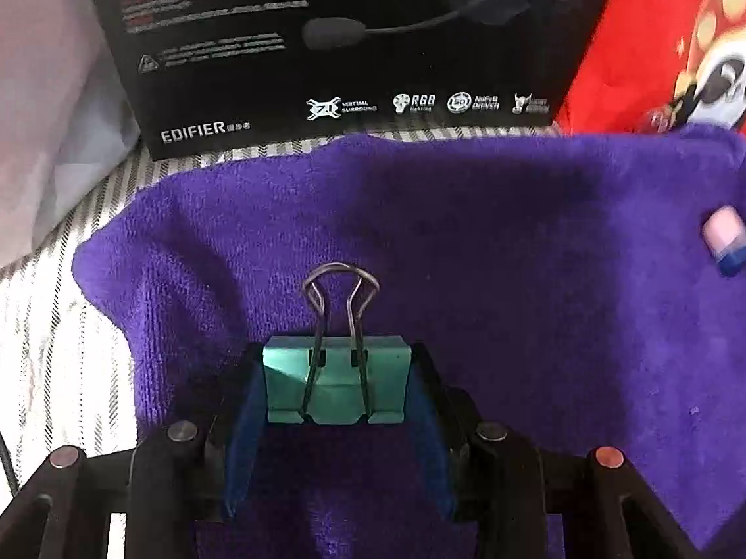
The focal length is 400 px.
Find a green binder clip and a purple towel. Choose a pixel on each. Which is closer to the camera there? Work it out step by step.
Green binder clip: pixel (328, 381), depth ≈ 9.9 cm
Purple towel: pixel (555, 273), depth ≈ 13.2 cm
Compare the depths: 9.9 < 13.2
Answer: green binder clip
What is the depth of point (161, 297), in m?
0.10
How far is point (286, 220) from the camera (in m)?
0.12
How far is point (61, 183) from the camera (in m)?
0.15
